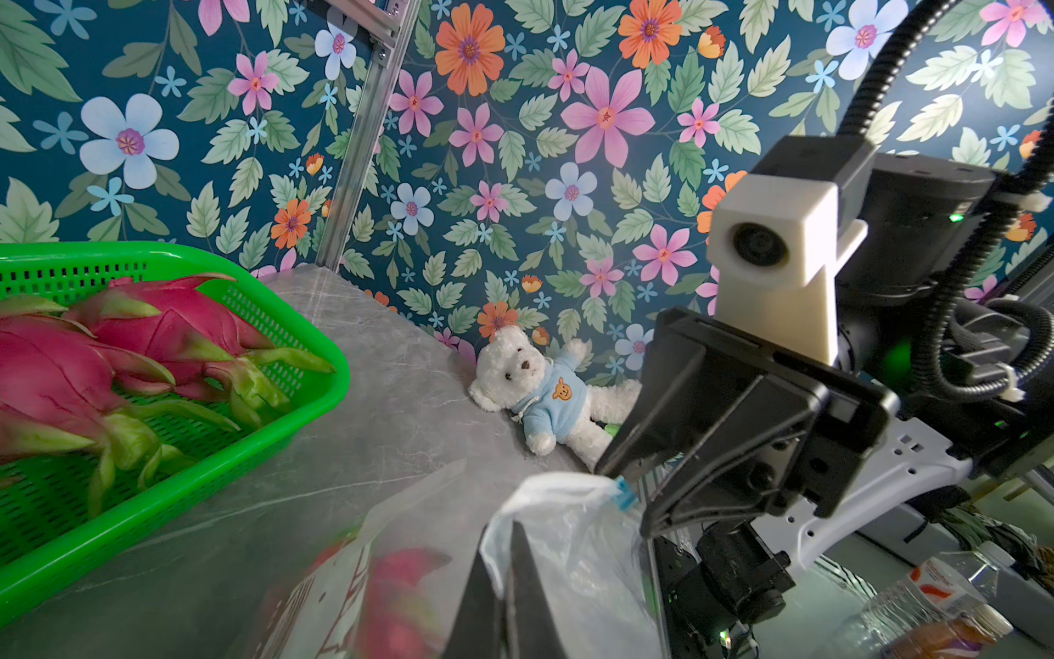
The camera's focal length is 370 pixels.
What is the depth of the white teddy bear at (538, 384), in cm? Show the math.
Real size ≈ 22.0 cm
Edge pixels: (482, 349), (591, 418)
Size in the image = √((591 − 482)² + (418 − 349)²) = 129 px
Distance = focal length × real size ÷ size in the image = 370 × 22.0 ÷ 129 = 63.1 cm
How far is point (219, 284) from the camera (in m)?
0.399
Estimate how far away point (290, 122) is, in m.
0.528
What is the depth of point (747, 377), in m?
0.159
